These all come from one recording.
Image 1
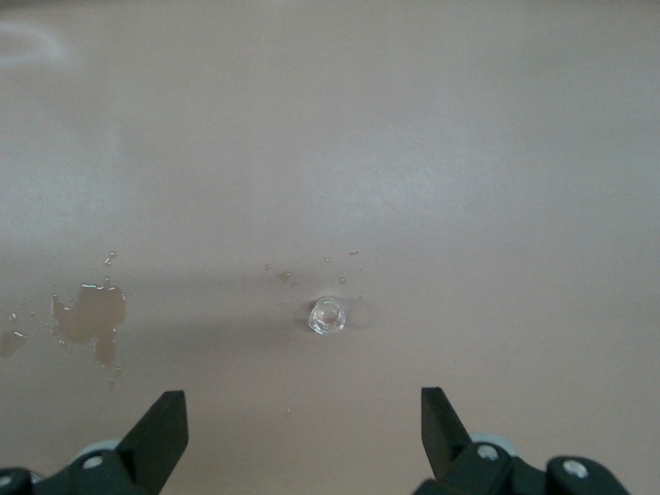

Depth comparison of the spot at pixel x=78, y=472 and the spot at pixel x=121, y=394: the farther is the spot at pixel x=121, y=394.
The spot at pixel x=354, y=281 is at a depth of 64.1 cm.
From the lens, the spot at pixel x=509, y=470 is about 9.8 cm away.
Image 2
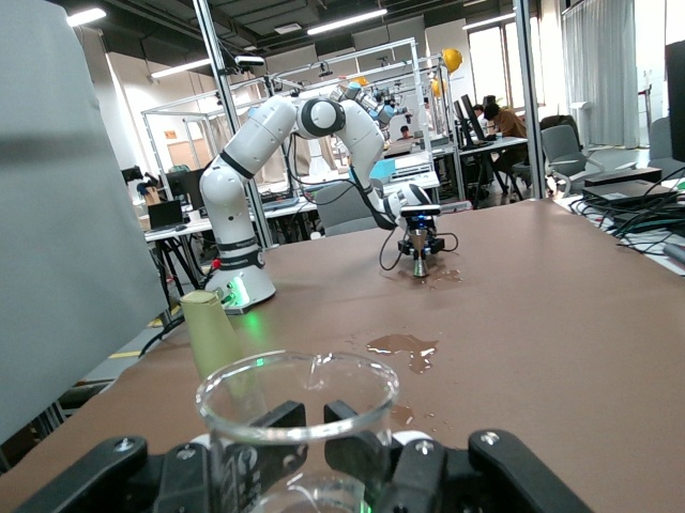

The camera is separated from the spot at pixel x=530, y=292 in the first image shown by 64.4 cm.
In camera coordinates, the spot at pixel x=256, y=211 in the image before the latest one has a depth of 63.3 cm.
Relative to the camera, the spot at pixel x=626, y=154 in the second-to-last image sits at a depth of 62.9 cm.
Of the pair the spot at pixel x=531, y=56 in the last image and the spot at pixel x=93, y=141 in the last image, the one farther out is the spot at pixel x=93, y=141 in the last image.
